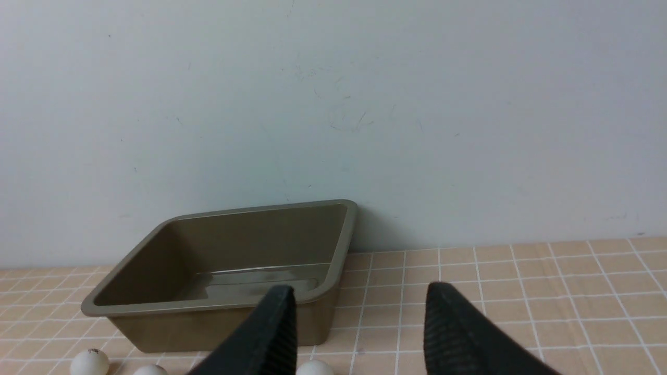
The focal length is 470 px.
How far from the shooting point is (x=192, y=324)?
53.4 centimetres

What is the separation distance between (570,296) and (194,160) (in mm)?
529

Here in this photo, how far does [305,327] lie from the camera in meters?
0.521

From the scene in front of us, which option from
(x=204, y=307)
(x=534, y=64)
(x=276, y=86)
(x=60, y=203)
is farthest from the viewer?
(x=60, y=203)

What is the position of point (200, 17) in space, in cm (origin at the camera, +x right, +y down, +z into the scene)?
(-17.9, -22.3, 59.4)

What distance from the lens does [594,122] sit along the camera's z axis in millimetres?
556

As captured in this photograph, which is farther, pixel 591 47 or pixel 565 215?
pixel 565 215

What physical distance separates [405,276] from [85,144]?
0.519 meters

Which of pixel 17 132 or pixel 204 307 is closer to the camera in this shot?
pixel 204 307

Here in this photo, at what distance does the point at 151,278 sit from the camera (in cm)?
65.1

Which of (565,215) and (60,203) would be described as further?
(60,203)

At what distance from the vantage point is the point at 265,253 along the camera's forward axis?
70.7 cm

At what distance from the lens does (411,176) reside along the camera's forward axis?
2.089 feet

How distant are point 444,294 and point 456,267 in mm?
540

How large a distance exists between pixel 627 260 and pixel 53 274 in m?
0.894

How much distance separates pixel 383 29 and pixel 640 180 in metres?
0.361

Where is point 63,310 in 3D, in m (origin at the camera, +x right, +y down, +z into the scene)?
(-0.423, 0.174, 0.717)

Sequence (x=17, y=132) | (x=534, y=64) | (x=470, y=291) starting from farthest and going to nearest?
1. (x=17, y=132)
2. (x=470, y=291)
3. (x=534, y=64)

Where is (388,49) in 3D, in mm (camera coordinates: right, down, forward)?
(54, -174, 565)

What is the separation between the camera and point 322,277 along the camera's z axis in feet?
2.171

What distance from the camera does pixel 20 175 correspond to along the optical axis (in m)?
0.781

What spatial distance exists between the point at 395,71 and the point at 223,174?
0.295m

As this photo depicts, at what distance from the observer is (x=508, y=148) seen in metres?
0.591
